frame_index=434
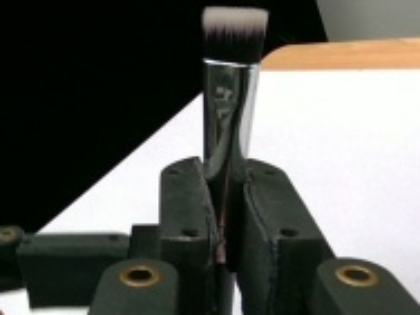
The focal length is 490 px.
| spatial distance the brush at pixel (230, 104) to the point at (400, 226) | 0.259 m. |
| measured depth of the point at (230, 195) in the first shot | 0.097 m. |
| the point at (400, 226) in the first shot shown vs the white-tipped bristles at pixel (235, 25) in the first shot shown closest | The white-tipped bristles at pixel (235, 25) in the first shot shown. |
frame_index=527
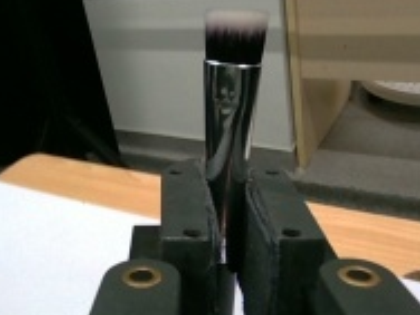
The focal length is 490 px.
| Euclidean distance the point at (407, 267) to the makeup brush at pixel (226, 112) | 0.365 m. |
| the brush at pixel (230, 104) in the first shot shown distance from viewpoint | 0.091 m. |
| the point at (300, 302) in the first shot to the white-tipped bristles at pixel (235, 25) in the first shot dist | 0.048 m. |
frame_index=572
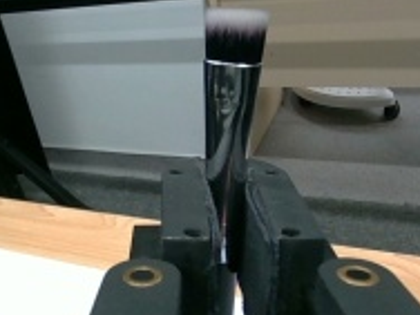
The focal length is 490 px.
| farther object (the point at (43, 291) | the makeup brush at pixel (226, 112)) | The point at (43, 291). |
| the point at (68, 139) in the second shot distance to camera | 1.689 m. |
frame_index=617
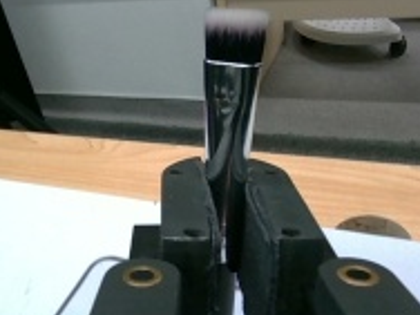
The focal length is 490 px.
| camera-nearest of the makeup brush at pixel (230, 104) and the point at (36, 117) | The makeup brush at pixel (230, 104). |
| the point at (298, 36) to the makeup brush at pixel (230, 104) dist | 2.049 m. |
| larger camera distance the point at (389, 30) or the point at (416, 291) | The point at (389, 30). |
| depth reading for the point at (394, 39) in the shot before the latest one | 1.273 m. |
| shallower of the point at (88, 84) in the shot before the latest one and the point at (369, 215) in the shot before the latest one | The point at (369, 215) in the shot before the latest one. |
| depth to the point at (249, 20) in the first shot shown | 0.085 m. |
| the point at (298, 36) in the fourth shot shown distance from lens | 2.049 m. |
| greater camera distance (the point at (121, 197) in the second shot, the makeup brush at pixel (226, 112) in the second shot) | The point at (121, 197) in the second shot. |
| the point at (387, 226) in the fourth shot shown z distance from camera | 0.328 m. |
